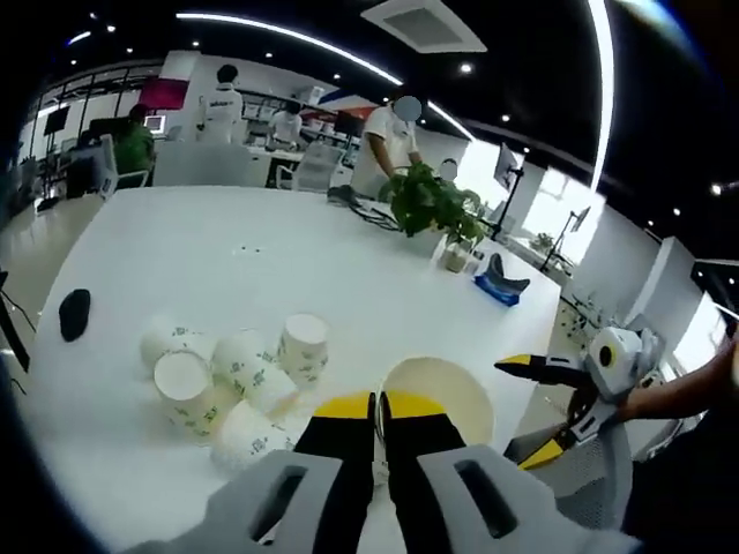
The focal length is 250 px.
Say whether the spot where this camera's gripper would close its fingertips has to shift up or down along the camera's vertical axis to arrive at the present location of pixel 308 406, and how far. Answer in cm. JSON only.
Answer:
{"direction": "down", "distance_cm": 10.3}

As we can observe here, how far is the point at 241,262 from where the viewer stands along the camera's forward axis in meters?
0.45

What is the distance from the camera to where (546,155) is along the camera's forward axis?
4101 millimetres

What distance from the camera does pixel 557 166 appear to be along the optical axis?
3998 mm

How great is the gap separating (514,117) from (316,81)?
4.37 metres

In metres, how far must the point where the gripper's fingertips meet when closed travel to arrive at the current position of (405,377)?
0.02

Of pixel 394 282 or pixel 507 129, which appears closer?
pixel 394 282

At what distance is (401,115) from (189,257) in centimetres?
161.8

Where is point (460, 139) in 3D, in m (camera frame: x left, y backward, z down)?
(-2.232, -5.414, -3.612)

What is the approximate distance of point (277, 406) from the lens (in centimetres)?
20.6

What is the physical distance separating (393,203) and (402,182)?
0.10 meters

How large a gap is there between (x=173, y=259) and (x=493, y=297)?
35.44 inches

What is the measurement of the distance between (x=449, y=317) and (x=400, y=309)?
12.9 cm

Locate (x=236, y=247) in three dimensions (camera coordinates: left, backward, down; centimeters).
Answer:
(31.5, -48.9, -6.6)

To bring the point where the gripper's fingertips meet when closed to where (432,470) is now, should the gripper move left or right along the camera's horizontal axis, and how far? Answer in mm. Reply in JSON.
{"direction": "right", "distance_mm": 17}

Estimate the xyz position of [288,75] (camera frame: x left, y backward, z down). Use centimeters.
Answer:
(187.3, -367.2, -432.5)

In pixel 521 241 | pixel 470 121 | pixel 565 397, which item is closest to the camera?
pixel 565 397

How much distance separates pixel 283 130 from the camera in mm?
3259

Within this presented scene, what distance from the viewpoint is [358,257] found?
658 mm

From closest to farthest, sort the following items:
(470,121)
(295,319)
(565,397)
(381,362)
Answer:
(295,319), (381,362), (565,397), (470,121)

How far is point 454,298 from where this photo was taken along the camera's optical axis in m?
0.65

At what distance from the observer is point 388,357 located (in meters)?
0.37

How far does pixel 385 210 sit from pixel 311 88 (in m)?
4.96

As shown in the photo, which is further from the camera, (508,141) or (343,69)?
(508,141)

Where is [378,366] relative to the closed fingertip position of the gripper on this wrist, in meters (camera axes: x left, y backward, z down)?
(-0.007, -0.225, 0.084)

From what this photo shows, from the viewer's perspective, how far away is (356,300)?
1.573 ft

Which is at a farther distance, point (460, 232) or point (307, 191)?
point (307, 191)
